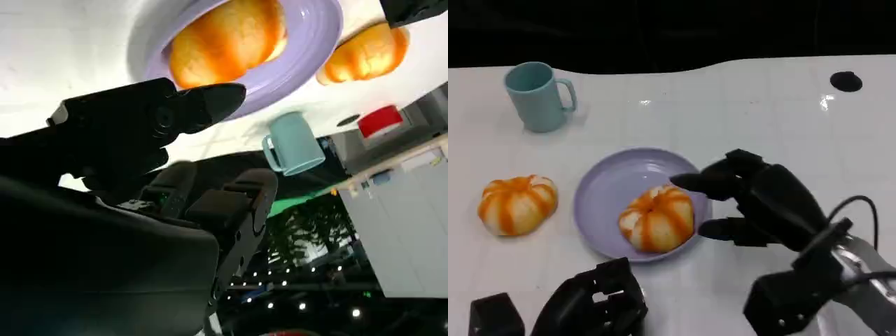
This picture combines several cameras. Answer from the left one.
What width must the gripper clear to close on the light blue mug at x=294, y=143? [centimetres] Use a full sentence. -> The breadth of the light blue mug at x=294, y=143 is about 9.2 cm.
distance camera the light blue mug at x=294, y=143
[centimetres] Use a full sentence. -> Along the camera's viewing axis, the light blue mug at x=294, y=143 is 46.3 cm out.
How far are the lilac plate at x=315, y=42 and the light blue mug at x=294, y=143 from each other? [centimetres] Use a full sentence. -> Between the lilac plate at x=315, y=42 and the light blue mug at x=294, y=143, the distance is 20.5 cm.
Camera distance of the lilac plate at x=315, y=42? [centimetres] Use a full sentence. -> In camera coordinates, the lilac plate at x=315, y=42 has a depth of 27.8 cm.
